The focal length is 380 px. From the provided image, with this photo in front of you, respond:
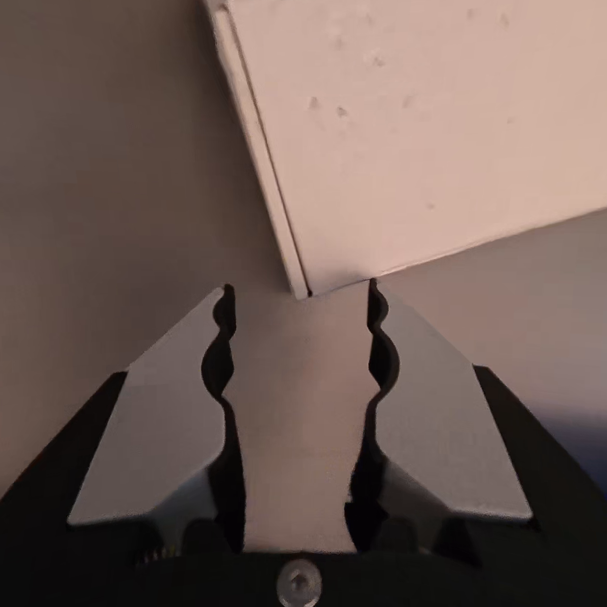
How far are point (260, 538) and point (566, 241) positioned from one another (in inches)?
9.12

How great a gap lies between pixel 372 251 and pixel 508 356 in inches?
4.64

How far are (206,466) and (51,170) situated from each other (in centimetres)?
18.0

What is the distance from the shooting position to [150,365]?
0.308 ft

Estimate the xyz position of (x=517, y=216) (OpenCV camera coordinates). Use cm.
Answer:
(8.3, -3.3, 14.9)

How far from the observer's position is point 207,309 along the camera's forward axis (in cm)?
11.6

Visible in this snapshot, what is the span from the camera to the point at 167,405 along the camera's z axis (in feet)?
0.27

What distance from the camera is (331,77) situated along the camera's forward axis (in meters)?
0.14

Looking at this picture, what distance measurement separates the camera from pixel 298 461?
0.20 m

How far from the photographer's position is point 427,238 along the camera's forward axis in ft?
0.48

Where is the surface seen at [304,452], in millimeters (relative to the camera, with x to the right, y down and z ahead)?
(1, 81, 201)

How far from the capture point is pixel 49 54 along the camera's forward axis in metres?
0.18

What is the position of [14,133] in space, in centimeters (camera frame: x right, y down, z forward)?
(-13.5, -7.8, 18.2)

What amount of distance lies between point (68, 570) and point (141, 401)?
34mm

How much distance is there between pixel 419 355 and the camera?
0.10 m

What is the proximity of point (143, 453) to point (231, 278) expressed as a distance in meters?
0.13

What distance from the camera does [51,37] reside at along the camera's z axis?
7.14 inches
